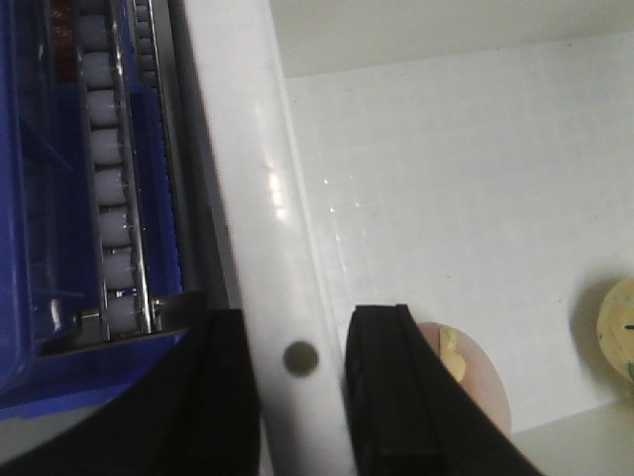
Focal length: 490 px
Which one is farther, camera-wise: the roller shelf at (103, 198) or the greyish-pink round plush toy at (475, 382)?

The roller shelf is farther.

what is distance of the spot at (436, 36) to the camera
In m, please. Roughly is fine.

The spot at (436, 36) sits about 0.31 m away.

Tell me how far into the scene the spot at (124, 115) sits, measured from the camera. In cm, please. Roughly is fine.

43 cm.

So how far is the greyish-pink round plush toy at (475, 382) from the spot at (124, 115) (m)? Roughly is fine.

About 0.35 m apart.

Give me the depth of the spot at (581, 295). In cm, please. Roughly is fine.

It's 35 cm away.

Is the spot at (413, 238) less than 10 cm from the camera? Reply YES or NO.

NO

